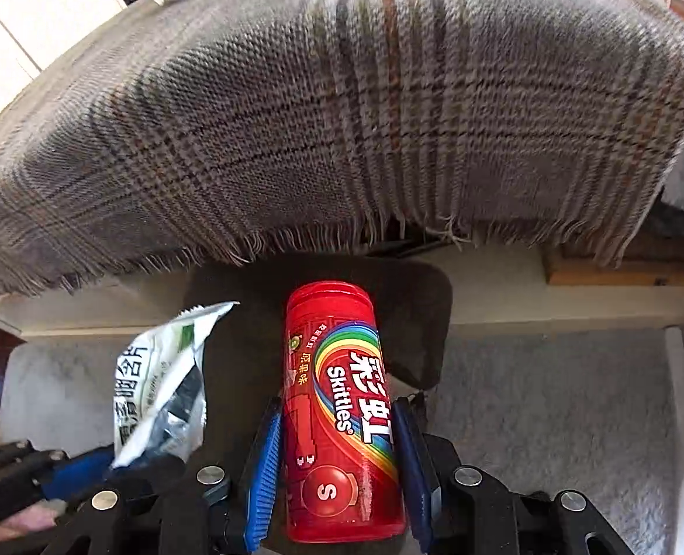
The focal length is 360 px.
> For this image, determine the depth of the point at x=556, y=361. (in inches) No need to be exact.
~15 in.
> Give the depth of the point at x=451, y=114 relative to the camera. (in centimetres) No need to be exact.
~13 cm.
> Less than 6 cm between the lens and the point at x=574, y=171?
No.
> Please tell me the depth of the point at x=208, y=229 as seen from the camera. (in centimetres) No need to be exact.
~21 cm.
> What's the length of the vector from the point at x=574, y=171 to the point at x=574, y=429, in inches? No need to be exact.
~13 in.
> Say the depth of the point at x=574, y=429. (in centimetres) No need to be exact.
~33 cm.
